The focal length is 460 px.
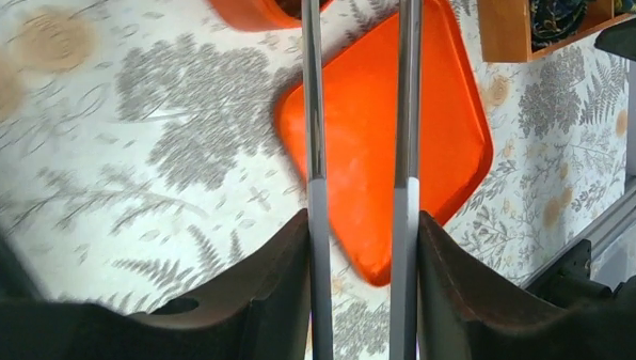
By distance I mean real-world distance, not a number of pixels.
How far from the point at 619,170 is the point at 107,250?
2.314 ft

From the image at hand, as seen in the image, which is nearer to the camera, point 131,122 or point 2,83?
point 2,83

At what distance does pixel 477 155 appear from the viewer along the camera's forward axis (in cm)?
43.3

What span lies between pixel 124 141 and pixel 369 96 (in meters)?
0.169

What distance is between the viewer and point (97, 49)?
0.239 metres

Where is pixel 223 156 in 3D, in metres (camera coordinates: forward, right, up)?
(0.288, -0.057, 0.015)

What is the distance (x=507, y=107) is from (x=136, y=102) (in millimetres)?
354

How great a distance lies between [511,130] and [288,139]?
276 mm

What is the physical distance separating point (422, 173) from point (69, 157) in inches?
10.19

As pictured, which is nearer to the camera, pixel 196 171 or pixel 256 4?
pixel 256 4

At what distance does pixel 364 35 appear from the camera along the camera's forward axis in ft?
1.055

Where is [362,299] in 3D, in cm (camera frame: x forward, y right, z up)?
(38.2, 3.8, -9.9)

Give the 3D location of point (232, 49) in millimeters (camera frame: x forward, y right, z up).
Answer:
(278, -50, 78)

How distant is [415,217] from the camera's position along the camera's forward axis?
0.120 metres

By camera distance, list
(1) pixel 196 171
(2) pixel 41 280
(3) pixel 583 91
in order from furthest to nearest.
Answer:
(3) pixel 583 91
(1) pixel 196 171
(2) pixel 41 280

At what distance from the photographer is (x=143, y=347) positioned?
1.78 inches

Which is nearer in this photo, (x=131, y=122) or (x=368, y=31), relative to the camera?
(x=131, y=122)

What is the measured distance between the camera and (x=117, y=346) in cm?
4.1

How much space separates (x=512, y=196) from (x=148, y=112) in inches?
15.31

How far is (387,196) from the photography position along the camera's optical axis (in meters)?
0.370

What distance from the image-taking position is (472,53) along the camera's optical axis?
1.329 ft

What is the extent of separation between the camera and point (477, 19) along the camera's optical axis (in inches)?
15.74

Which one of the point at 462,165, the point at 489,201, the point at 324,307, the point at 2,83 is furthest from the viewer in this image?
the point at 489,201
